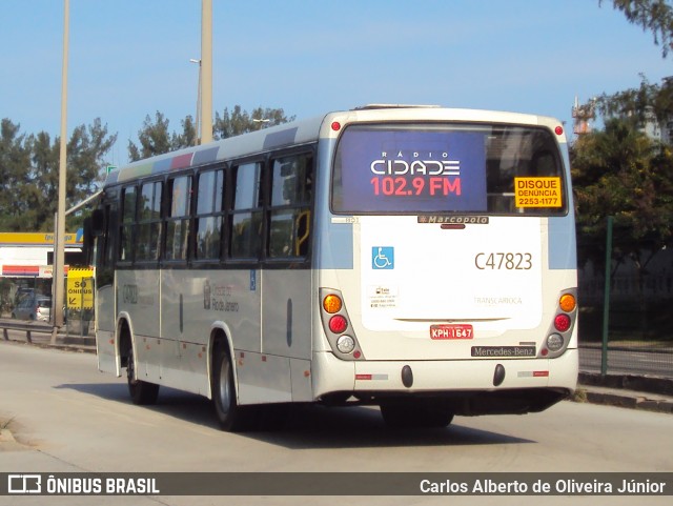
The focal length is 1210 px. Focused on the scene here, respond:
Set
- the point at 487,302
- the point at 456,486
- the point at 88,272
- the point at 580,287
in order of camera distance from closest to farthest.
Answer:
1. the point at 456,486
2. the point at 487,302
3. the point at 580,287
4. the point at 88,272

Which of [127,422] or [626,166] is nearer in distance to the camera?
[127,422]

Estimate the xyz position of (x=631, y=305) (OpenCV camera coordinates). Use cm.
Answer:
(480, 86, 1977)

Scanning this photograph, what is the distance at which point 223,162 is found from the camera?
13547mm

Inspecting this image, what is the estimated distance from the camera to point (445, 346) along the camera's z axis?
36.5 ft

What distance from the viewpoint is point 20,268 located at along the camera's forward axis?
72.6 metres

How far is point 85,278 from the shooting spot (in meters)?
38.7

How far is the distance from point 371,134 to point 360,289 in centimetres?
144

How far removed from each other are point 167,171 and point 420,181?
195 inches

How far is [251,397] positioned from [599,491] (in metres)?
4.28

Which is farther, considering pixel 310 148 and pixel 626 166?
pixel 626 166

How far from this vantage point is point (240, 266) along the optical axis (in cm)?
1283

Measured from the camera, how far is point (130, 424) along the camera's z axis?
14.3 m

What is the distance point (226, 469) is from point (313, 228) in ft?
7.58

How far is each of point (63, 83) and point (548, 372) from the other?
28173mm

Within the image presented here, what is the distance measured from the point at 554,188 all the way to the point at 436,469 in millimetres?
3099

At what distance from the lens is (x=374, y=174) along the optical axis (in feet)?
36.6

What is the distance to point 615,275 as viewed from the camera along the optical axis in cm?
1920

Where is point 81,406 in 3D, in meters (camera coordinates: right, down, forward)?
(-3.44, 2.07, 16.39)

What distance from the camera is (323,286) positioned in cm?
1096

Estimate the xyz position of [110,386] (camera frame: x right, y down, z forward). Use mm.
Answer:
(-3789, 2244, 20391)

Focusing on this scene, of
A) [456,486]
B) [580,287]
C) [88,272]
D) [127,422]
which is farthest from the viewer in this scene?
[88,272]

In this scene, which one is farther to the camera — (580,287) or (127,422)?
(580,287)
